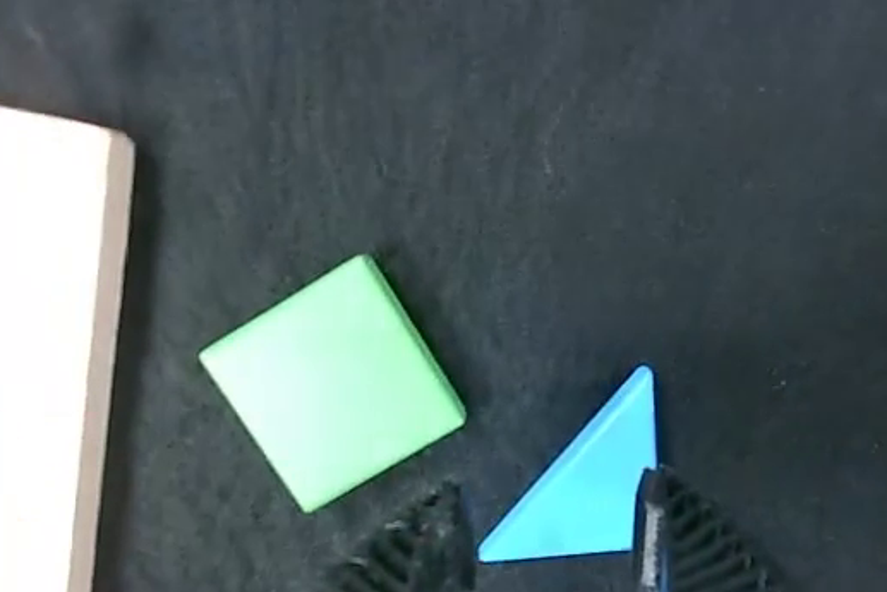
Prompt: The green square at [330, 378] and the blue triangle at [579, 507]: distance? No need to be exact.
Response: approx 5 cm

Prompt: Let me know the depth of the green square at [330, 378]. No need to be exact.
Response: Depth: 14 cm.

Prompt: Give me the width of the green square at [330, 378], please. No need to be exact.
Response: I'd put it at 4 cm.

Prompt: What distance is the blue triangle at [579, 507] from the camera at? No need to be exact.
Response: Close to 14 cm.

